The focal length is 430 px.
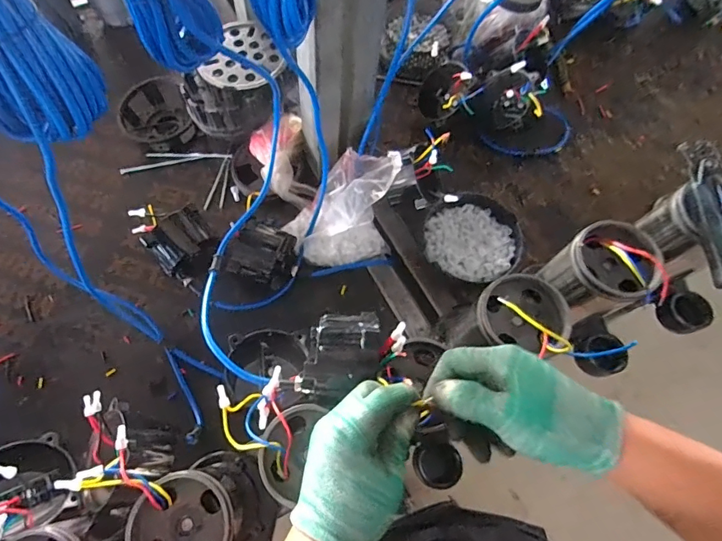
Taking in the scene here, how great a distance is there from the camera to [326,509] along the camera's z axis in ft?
1.040

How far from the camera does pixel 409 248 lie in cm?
67.5

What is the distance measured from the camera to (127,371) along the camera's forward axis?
0.582 m

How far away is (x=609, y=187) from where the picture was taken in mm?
743

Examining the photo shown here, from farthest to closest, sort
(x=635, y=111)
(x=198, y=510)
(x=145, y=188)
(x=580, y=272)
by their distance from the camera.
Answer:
1. (x=635, y=111)
2. (x=145, y=188)
3. (x=580, y=272)
4. (x=198, y=510)

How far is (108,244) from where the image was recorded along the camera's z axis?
65.0 cm

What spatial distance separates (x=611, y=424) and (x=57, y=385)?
64.9cm

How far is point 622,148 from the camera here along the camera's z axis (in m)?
0.779

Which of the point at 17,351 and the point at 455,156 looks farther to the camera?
the point at 455,156

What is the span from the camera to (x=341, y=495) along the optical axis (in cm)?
31.6

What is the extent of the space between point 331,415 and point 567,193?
0.583 meters

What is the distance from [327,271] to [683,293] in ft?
1.586

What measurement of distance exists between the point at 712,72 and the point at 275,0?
0.868 meters

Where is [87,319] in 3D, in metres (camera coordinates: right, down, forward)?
(-0.401, 0.071, 0.600)

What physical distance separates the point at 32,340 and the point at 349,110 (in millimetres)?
556

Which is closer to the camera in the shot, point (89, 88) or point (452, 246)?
point (89, 88)

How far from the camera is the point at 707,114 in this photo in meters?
0.816

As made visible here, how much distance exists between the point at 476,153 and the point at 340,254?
0.996 ft

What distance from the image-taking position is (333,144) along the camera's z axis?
0.621 meters

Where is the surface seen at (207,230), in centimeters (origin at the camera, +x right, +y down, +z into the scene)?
(-22.3, -5.8, 61.0)

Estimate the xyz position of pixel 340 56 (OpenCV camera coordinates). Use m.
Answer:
(-0.025, -0.244, 0.494)

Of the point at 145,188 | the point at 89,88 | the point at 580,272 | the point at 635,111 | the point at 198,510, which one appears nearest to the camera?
the point at 89,88

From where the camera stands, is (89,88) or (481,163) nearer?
(89,88)
